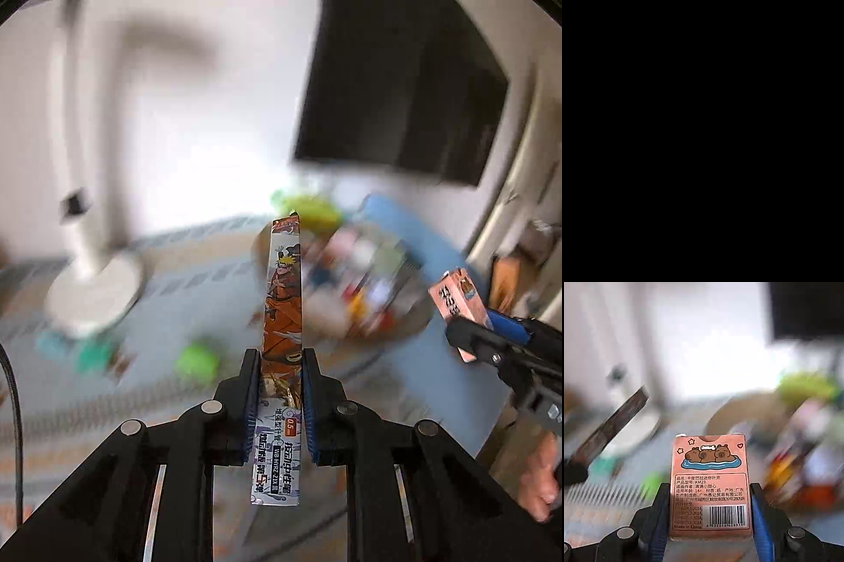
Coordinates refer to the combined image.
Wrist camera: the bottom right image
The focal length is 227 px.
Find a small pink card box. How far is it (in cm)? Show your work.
Location: (709, 487)
Edge pixels: (670, 487), (749, 486)
Size in the image = sqrt((749 - 670)**2 + (487 - 486)**2) = 79 px
True size ~ 3.8 cm
Distance from the camera = focal length * true size / size in the image = 227 * 3.8 / 79 = 10.9 cm
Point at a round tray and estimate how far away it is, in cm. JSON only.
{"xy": [815, 461], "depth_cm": 25.9}
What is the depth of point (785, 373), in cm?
49.2
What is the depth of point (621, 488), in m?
0.365
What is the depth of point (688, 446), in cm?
11.9
